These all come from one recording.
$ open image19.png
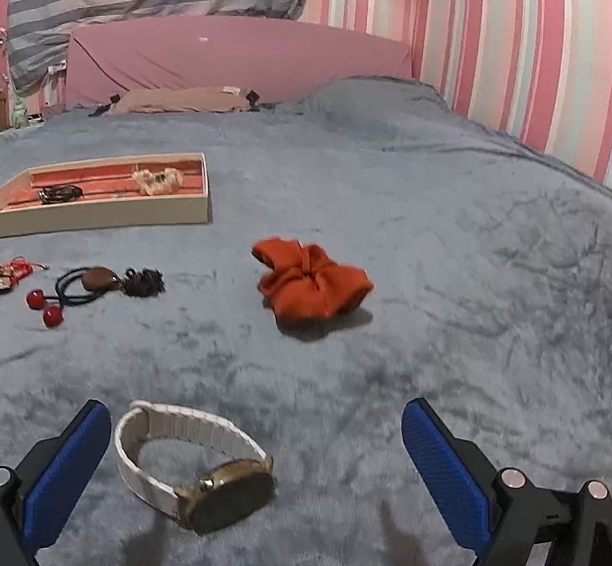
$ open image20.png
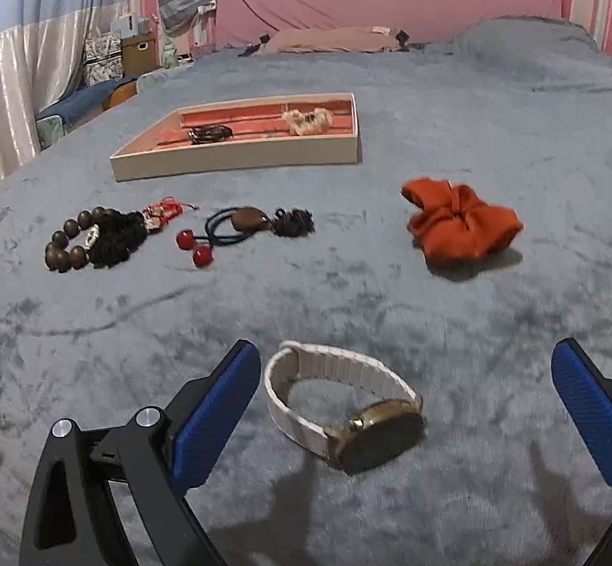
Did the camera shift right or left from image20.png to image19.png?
Right
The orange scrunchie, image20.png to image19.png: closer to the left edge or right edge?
Left edge
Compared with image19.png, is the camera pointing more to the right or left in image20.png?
Left
